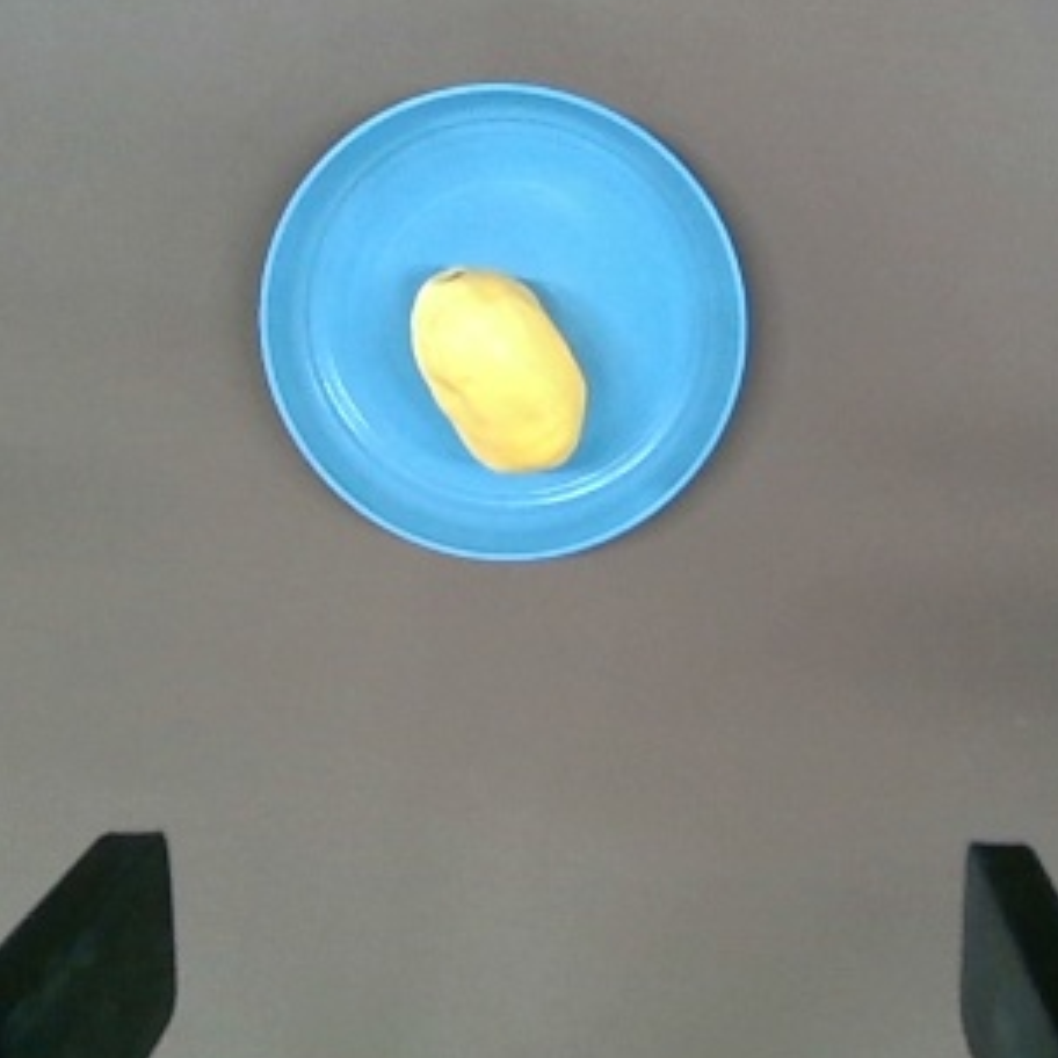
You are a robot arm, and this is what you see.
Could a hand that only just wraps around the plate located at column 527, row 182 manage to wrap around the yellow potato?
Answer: Yes
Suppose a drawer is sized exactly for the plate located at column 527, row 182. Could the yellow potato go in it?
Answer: Yes
